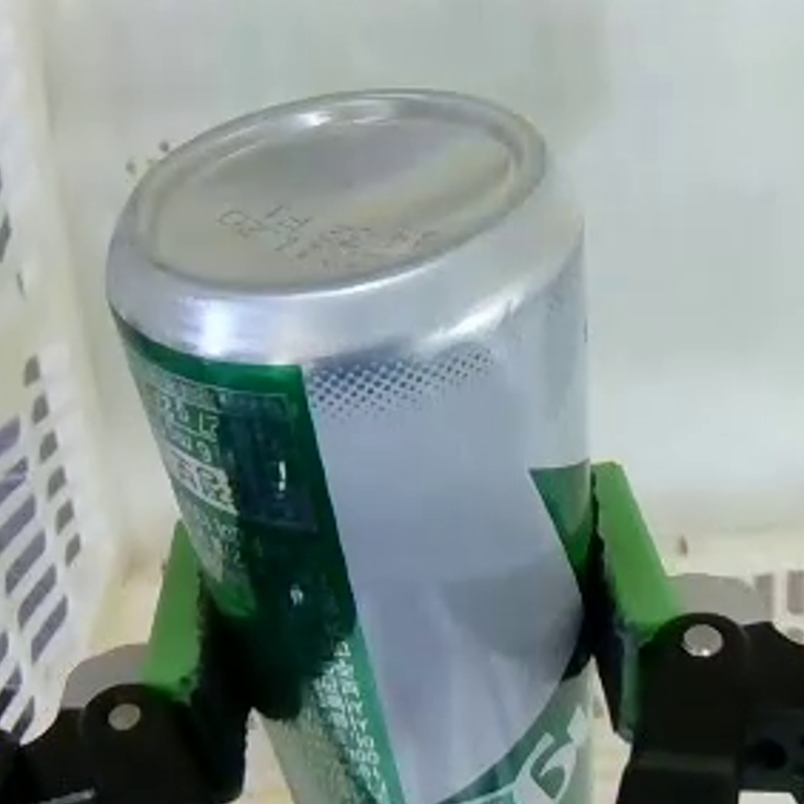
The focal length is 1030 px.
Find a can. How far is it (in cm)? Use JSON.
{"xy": [343, 277], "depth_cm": 9.6}
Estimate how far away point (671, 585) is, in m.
0.120
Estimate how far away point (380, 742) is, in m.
0.120
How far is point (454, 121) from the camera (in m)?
0.120
